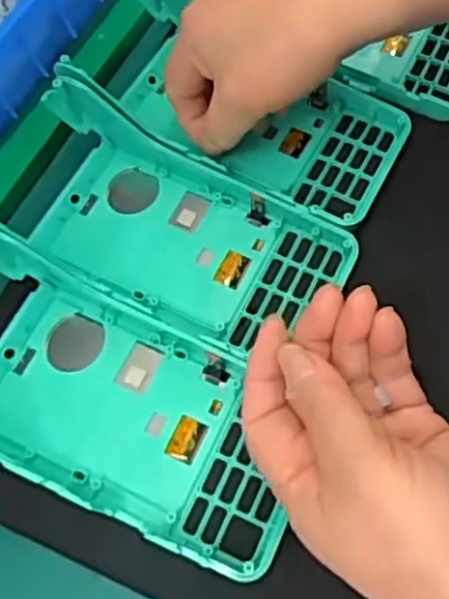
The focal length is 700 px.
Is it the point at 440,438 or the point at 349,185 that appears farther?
the point at 349,185

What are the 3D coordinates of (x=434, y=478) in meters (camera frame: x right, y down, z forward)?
(0.071, 0.058, 0.242)

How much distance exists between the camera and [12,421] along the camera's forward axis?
0.346m

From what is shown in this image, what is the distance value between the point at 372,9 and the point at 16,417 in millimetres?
237

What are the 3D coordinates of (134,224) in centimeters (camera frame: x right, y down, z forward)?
(-4.4, -4.0, 36.6)

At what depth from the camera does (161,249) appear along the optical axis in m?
0.360

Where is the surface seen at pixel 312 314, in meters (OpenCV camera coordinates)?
(0.036, 0.005, 0.285)

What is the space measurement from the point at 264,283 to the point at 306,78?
104 mm

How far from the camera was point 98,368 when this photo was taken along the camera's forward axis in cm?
34.6

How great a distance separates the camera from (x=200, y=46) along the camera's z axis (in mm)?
304

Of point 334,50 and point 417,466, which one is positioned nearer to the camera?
point 417,466

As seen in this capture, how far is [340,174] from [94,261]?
131 mm

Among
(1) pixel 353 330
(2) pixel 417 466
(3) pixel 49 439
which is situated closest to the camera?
(2) pixel 417 466

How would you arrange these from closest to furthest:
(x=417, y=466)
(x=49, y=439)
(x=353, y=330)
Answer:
1. (x=417, y=466)
2. (x=353, y=330)
3. (x=49, y=439)

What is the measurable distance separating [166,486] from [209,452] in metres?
0.021

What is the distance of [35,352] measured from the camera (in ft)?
1.163

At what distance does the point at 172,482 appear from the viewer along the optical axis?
32.6 cm

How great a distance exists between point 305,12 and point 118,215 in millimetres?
146

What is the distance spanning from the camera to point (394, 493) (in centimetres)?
23.7

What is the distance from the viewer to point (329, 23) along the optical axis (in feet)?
0.914

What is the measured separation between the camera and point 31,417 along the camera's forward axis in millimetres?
344

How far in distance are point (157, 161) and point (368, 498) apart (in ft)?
0.692

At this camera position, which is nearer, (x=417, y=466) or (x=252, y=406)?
(x=417, y=466)
